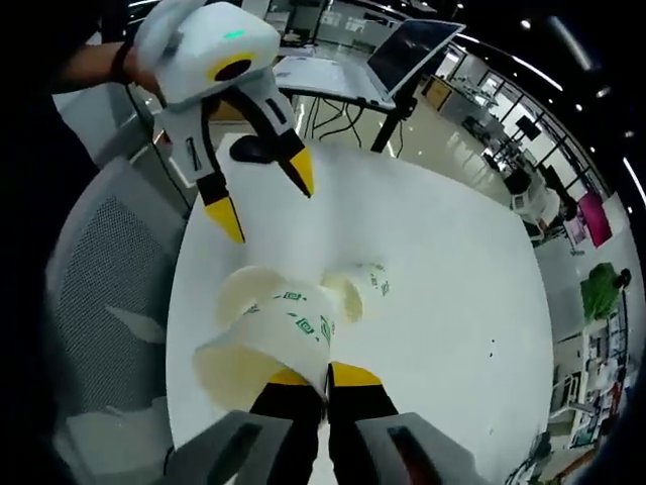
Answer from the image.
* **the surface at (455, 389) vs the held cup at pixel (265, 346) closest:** The held cup at pixel (265, 346).
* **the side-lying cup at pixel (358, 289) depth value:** 9.5 in.
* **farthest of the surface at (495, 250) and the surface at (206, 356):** The surface at (495, 250).
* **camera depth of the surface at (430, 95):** 120.8 in.
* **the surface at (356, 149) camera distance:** 18.4 in.
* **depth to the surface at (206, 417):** 7.2 in.
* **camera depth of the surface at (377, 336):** 11.4 in.
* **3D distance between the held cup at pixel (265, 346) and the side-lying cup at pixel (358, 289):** 7.1 in.
